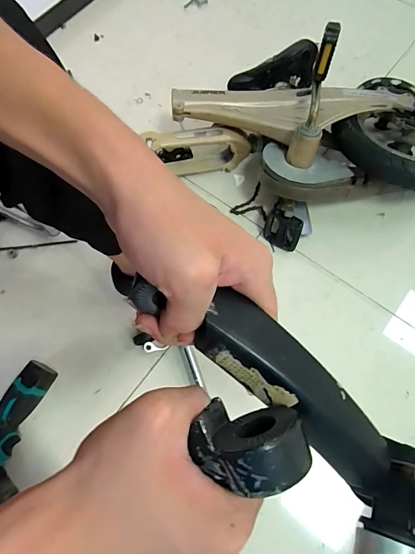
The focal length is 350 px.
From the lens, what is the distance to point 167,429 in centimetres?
15.2

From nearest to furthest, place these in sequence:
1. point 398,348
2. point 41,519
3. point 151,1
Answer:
point 41,519 < point 398,348 < point 151,1

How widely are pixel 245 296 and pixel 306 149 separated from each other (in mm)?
498

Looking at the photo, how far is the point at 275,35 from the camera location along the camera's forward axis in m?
0.883

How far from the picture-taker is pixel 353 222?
28.50 inches

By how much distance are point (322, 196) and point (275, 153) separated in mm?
121

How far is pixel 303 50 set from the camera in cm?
73.1

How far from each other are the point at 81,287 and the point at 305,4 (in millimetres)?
929

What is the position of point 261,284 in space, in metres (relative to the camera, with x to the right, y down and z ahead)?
(0.028, 0.004, 0.178)

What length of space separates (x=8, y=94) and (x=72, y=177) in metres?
0.048

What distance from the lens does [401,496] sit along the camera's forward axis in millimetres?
185

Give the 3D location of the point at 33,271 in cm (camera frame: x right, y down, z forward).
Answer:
(-35.4, -1.2, 72.1)

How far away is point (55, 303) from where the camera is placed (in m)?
0.701

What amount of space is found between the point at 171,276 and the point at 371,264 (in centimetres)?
64.5

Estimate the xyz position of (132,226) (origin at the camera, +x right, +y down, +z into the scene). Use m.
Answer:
(-0.033, -0.022, 0.155)

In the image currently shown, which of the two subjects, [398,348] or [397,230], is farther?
[397,230]

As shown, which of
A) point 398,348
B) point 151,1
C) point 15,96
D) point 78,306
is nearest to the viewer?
point 15,96

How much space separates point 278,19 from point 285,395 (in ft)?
3.381

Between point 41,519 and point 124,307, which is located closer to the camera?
point 41,519

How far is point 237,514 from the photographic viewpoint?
0.152 meters

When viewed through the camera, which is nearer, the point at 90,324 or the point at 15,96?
the point at 15,96

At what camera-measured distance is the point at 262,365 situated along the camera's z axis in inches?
6.78

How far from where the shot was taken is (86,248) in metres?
0.729
